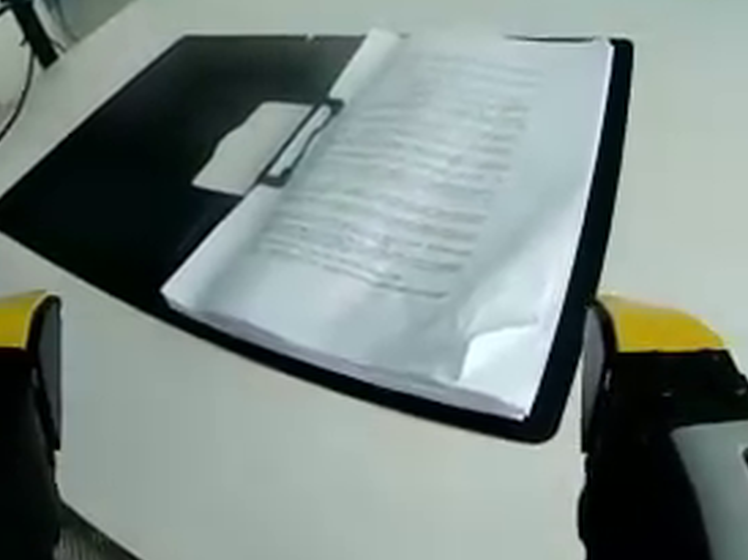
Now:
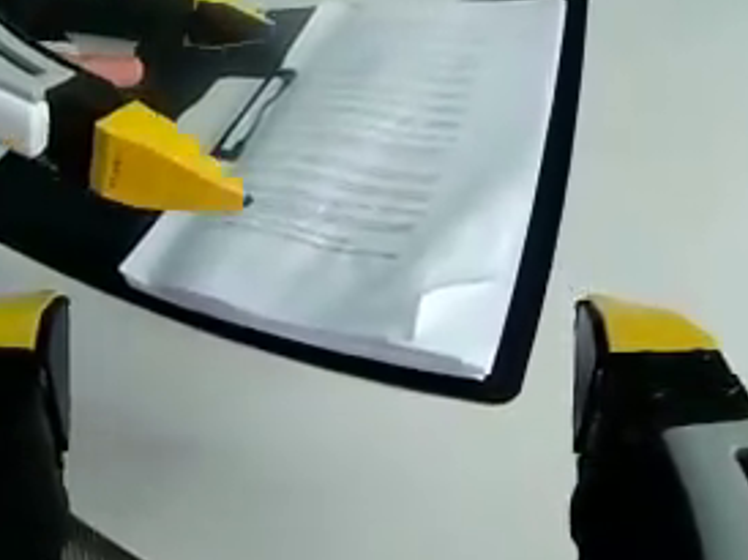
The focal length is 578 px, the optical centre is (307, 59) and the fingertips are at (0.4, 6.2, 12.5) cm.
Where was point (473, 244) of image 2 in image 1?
[519, 287]
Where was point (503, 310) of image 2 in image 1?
[545, 351]
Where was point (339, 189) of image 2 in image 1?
[387, 225]
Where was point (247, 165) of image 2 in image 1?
[292, 194]
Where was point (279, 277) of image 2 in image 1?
[325, 309]
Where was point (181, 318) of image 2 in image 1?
[224, 344]
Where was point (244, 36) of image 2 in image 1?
[290, 62]
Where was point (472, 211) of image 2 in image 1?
[519, 253]
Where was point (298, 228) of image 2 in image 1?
[345, 261]
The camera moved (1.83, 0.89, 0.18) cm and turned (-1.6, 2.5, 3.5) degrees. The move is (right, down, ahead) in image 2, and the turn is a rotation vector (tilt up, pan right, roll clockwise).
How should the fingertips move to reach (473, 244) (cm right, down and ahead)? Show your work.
In image 1: (519, 287)
Lens distortion: too large to triangulate
Estimated depth ≈ 25.1 cm
Right of the camera ≈ 7.7 cm
Down from the camera ≈ 8.6 cm
From the fingertips = (right, down, depth) − fingertips = (7.7, 8.6, 25.1) − (0.4, 6.2, 12.5) = (7.3, 2.4, 12.6) cm
Is that point where the fingertips would close? no
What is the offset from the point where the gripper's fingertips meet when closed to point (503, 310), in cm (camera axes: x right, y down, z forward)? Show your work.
In image 1: (545, 351)
Lens distortion: too large to triangulate
Estimated depth ≈ 22.3 cm
Right of the camera ≈ 8.5 cm
Down from the camera ≈ 10.8 cm
From the fingertips = (right, down, depth) − fingertips = (8.5, 10.8, 22.3) − (0.4, 6.2, 12.5) = (8.1, 4.6, 9.8) cm
Is that point where the fingertips would close? no
